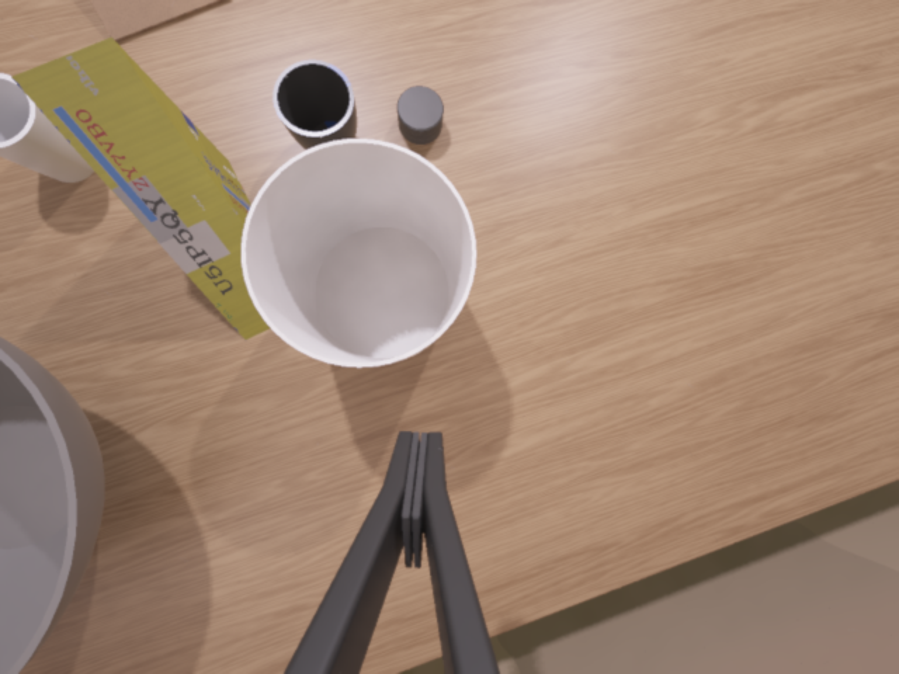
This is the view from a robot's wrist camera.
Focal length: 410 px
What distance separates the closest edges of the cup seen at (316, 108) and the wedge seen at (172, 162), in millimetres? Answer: 55
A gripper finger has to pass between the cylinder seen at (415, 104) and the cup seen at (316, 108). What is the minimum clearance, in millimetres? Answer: 33
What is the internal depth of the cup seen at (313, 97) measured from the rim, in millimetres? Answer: 54
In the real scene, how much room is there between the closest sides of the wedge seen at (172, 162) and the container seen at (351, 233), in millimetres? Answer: 9
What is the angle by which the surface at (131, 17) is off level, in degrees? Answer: 13
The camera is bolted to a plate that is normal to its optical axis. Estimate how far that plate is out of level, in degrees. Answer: 5
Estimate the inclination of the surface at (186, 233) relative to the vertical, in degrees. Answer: 47
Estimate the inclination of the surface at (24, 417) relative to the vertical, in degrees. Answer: 90
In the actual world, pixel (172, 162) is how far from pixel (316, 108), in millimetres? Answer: 128
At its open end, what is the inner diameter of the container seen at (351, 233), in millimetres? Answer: 117
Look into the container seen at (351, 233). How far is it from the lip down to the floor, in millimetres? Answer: 126
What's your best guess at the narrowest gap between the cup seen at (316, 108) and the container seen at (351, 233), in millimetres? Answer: 47
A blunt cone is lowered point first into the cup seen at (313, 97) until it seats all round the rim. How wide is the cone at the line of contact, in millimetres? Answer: 50
